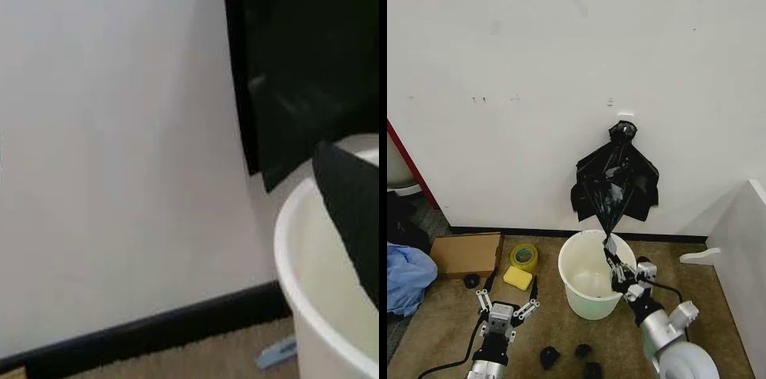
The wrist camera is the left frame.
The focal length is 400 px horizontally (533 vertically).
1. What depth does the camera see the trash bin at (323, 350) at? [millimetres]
295 millimetres
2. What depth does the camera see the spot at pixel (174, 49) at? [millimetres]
518 millimetres
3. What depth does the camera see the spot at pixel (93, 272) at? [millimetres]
603 millimetres
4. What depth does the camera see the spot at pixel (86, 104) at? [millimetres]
516 millimetres
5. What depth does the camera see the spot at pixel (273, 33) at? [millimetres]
470 millimetres
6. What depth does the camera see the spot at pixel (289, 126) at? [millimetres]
515 millimetres
